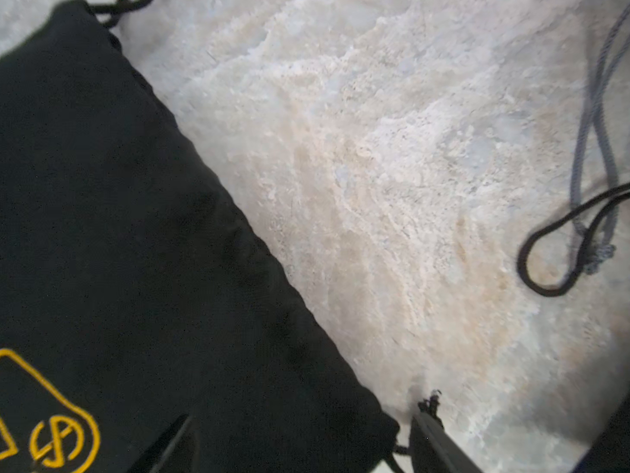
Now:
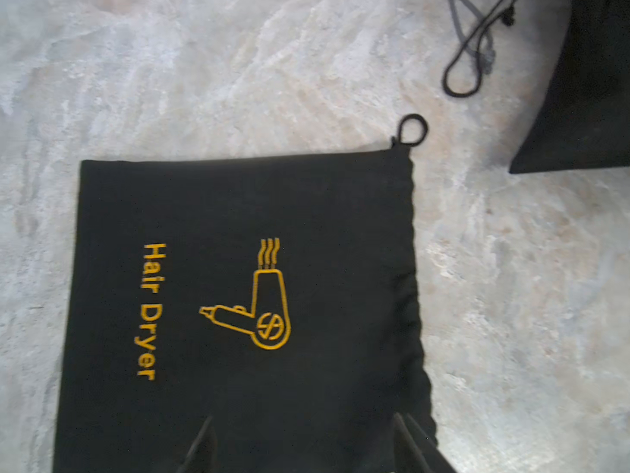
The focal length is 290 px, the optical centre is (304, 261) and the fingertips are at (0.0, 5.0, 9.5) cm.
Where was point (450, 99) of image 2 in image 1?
[520, 284]
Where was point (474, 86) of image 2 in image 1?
[560, 281]
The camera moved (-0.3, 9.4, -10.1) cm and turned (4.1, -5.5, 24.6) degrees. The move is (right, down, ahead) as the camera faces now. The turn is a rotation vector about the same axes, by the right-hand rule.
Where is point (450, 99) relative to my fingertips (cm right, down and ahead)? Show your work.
In image 1: (520, 284)
Lens distortion: small
With the camera's turn undone = (520, 284) rotated by (-4.1, 5.5, -24.6) degrees = (559, 201)
Parallax in x = 559 - 450 = 109 px
Pixels from centre = 559 - 304 = 255 px
Depth = (focal length × move right - pixels from centre × move ahead) / parallax = (290 × (-0.3) - 255 × (-10.1)) / 109 = (-87 - (-2575.5)) / 109 = 2488.5 / 109 = 22.8 cm
Right of the camera ≈ 11.5 cm
Down from the camera ≈ -12.0 cm
From the fingertips = (right, down, depth) - fingertips = (11.5, -12.0, 22.8) - (0.0, 5.0, 9.5) = (11.5, -17.0, 13.3) cm
If I closed now, would that point be between the fingertips? no
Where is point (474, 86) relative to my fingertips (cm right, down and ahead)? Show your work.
In image 1: (560, 281)
Lens distortion: small
With the camera's turn undone = (560, 281) rotated by (-4.1, 5.5, -24.6) degrees = (599, 179)
Parallax in x = 599 - 474 = 125 px
Pixels from centre = 599 - 304 = 295 px
Depth = (focal length × move right - pixels from centre × move ahead) / parallax = (290 × (-0.3) - 295 × (-10.1)) / 125 = (-87 - (-2979.5)) / 125 = 2892.5 / 125 = 23.1 cm
Right of the camera ≈ 13.5 cm
Down from the camera ≈ -13.1 cm
From the fingertips = (right, down, depth) - fingertips = (13.5, -13.1, 23.1) - (0.0, 5.0, 9.5) = (13.5, -18.1, 13.6) cm
If I closed now, would that point be between the fingertips? no
